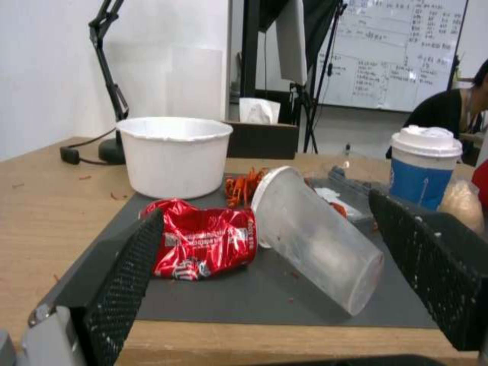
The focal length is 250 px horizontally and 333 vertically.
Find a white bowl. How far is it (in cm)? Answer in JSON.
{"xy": [176, 155], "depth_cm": 40.9}
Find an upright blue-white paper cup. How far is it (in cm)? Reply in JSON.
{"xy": [421, 165], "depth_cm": 33.6}
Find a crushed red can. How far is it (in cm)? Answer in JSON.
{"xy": [203, 247], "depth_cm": 27.8}
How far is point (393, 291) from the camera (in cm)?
28.1
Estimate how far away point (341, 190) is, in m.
0.533
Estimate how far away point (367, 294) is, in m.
0.246
